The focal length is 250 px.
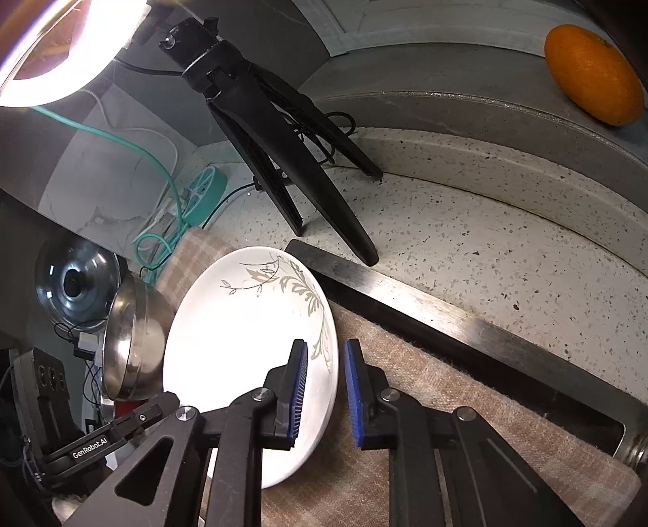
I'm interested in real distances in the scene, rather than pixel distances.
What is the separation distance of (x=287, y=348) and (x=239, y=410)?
103 mm

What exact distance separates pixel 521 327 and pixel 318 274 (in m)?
0.17

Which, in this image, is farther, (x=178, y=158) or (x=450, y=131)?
(x=178, y=158)

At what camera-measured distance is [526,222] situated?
0.14 metres

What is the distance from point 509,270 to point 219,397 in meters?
0.25

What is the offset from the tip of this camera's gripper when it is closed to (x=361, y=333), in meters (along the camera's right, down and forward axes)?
(0.021, -0.004, 0.021)

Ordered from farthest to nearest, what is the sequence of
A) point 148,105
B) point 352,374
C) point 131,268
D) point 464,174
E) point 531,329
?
point 131,268 > point 148,105 > point 464,174 > point 531,329 > point 352,374

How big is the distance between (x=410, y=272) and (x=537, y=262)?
0.334 feet

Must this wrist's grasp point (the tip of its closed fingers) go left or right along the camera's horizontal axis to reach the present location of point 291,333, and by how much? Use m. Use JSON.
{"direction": "left", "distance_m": 0.025}

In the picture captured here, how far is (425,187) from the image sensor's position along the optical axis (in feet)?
0.65

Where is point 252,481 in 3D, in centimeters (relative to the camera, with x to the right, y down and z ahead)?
(-1.7, 4.8, 4.4)

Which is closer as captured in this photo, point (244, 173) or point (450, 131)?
point (450, 131)

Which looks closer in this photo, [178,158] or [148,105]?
[148,105]

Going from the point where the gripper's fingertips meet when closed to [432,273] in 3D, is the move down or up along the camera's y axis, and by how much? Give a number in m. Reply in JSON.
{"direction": "up", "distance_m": 0.043}

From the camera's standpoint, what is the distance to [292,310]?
6.93 inches

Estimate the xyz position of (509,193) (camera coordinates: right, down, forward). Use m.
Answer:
(0.138, -0.066, 0.142)

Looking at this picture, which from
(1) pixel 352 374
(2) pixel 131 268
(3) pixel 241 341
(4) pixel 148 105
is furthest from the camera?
(2) pixel 131 268

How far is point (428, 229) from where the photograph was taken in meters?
0.18

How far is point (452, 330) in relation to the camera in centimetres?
14.9

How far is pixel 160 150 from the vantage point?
1.292 ft

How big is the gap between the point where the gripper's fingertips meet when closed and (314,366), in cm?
2.9

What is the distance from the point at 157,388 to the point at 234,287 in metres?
0.14

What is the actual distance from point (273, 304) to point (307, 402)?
0.08 m

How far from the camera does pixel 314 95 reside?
0.628 ft

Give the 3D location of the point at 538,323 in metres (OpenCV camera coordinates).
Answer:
(0.142, 0.028, 0.120)

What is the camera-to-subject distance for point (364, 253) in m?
0.19

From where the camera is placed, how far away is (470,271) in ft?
0.52
